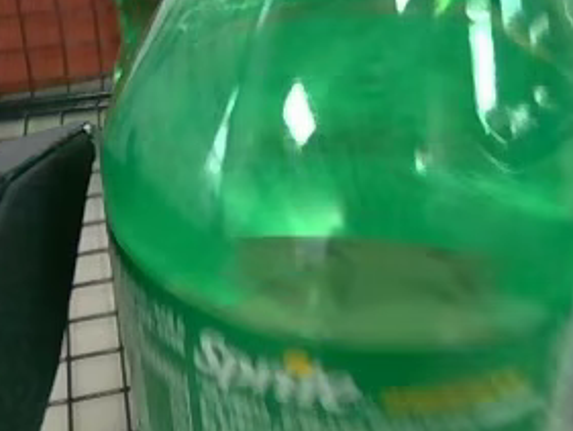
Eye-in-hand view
How far apart are the spot at pixel (353, 368) and the spot at pixel (486, 419) in real space, point to point? 0.014 m
Can you tell if the spot at pixel (166, 23) is more than 0.04 m away from the camera? Yes
What distance is there between the spot at pixel (19, 203) and the spot at pixel (153, 380)? 0.022 m
